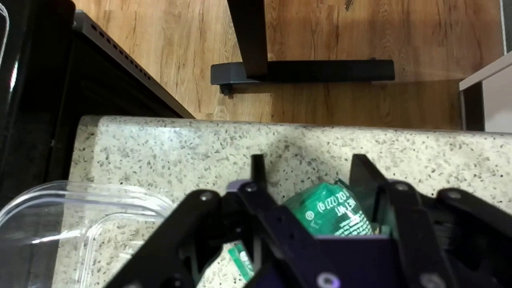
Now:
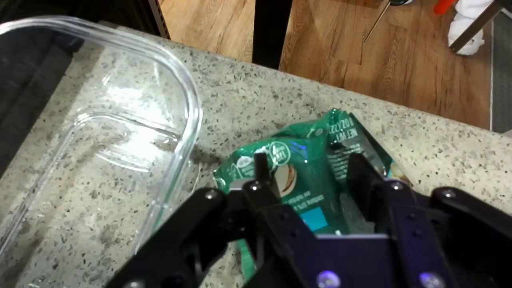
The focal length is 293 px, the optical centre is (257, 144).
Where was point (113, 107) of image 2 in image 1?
[119, 207]
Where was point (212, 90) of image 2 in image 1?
[203, 163]
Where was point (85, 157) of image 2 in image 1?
[112, 259]
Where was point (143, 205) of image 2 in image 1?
out of view
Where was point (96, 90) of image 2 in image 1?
[101, 192]
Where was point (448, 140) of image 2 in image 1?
[439, 156]
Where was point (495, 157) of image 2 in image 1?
[489, 162]
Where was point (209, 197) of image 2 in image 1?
on the gripper
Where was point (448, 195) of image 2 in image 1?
on the gripper
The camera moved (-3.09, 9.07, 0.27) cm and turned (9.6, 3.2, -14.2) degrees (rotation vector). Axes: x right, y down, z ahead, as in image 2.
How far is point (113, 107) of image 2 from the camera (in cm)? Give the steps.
In image 1: (119, 207)
Lens distortion: small
With the camera's turn undone = (119, 207) rotated by (-9.6, -3.2, 14.2) degrees = (74, 222)
Shift in y = 222 - 107 = 115 px
Pixels from centre = 222 - 144 = 78 px
Depth = (focal length · move down - pixels from centre · move ahead) / shift = (293 · 9.07 - 78 · 0.27) / 115 = (2657.51 - 21.06) / 115 = 2636.45 / 115 = 22.9 cm
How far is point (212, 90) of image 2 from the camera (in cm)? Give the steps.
In image 1: (203, 163)
Lens distortion: small
With the camera's turn undone = (203, 163) rotated by (-9.6, -3.2, 14.2) degrees = (175, 197)
Shift in y = 197 - 90 = 107 px
Pixels from centre = 197 - 144 = 53 px
Depth = (focal length · move down - pixels from centre · move ahead) / shift = (293 · 9.07 - 53 · 0.27) / 107 = (2657.51 - 14.31) / 107 = 2643.2 / 107 = 24.7 cm
